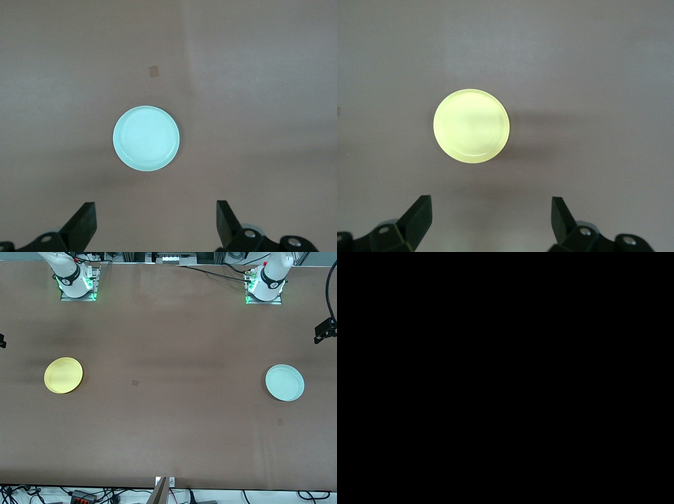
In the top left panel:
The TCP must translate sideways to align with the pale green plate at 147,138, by 2 inches to the left.
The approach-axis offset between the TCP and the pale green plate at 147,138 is 16 inches.
